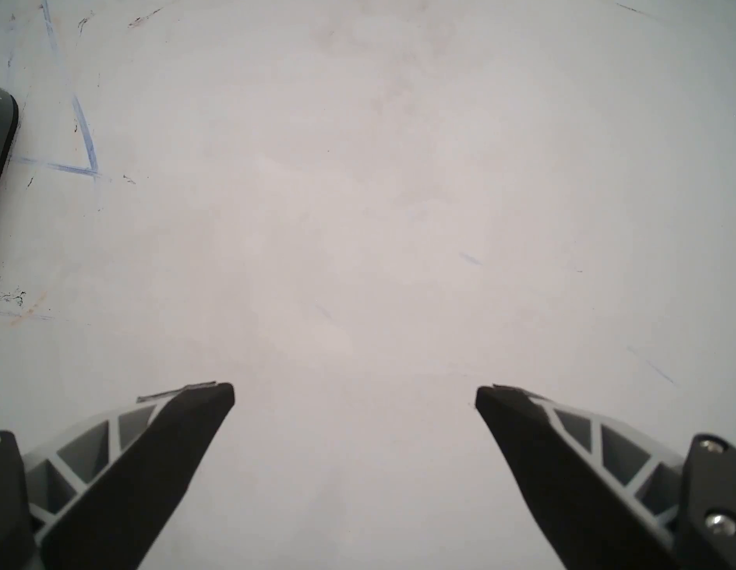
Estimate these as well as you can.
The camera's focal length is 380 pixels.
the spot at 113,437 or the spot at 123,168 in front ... The spot at 113,437
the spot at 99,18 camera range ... 19.3 cm
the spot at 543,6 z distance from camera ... 19.5 cm
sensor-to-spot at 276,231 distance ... 20.7 cm
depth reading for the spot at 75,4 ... 19.1 cm
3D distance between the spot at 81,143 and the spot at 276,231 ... 13.3 cm
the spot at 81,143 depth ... 20.1 cm
